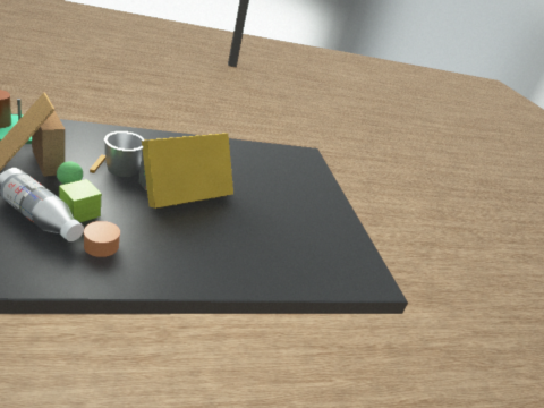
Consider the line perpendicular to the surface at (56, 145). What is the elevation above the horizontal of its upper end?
0°

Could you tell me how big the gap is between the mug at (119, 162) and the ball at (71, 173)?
5.5 cm

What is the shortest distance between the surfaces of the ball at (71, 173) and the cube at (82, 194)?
3.9 cm

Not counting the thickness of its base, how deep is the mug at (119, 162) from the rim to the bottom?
5.9 cm

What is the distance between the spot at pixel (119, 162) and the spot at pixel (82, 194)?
14.1 cm

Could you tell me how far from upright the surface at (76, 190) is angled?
90°

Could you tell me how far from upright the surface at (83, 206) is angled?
0°

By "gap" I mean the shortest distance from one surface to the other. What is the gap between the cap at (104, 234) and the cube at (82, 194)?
4.1 cm

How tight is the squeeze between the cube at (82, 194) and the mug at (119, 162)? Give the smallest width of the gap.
9.6 cm

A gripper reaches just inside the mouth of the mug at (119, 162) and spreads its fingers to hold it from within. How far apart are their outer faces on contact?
6.6 cm

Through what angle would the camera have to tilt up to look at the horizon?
32°

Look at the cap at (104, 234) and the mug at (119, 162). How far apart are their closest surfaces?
17.4 cm

